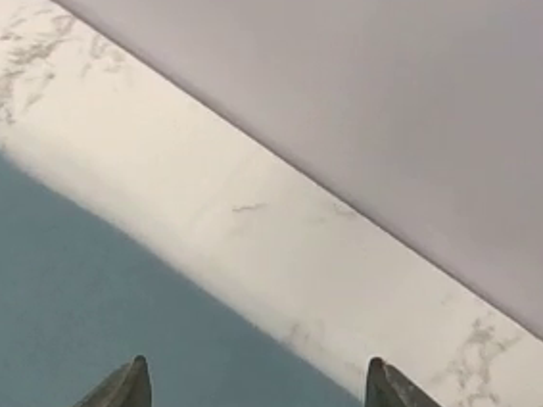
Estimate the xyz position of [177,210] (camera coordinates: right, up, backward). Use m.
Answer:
(-0.036, -0.003, -0.290)

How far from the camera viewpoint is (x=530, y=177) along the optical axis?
0.22 m

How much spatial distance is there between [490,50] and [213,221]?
0.422ft

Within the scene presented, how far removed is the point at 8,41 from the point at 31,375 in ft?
0.48

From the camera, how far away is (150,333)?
26.5cm

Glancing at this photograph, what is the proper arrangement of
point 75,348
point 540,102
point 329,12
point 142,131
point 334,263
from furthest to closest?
point 142,131 > point 334,263 > point 75,348 > point 329,12 > point 540,102

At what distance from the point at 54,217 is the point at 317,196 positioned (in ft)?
0.33

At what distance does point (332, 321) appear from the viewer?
10.73 inches

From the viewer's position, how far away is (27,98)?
309 millimetres

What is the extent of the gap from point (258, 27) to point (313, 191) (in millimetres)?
70

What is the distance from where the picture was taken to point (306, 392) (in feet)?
0.85

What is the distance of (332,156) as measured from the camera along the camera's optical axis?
0.934 feet

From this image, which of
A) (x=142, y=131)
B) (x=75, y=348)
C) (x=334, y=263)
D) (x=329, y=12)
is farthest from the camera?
(x=142, y=131)

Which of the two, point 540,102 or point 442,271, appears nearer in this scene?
point 540,102

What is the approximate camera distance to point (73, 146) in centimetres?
30.0

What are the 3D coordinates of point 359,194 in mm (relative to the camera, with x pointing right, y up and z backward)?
(34, 3, -292)

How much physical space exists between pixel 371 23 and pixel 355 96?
1.33 inches

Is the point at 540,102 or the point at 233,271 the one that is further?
the point at 233,271

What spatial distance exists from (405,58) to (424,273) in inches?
3.74

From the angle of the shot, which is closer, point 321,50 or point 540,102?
point 540,102

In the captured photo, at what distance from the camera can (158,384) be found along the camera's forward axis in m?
0.26

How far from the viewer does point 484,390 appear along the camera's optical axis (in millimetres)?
264

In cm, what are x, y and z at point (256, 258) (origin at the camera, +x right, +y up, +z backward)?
(-0.6, -2.1, -28.3)
